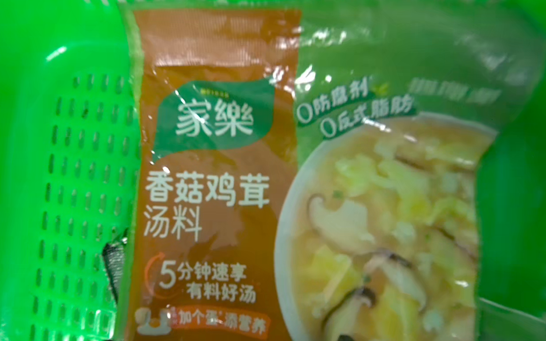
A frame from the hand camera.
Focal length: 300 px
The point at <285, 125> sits 11.0 centimeters from the camera.
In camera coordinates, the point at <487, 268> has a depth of 12.7 centimeters.
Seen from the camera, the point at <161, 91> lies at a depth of 10.1 centimeters.
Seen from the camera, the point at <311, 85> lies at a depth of 11.2 centimeters.
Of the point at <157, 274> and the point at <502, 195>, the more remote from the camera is the point at <502, 195>.
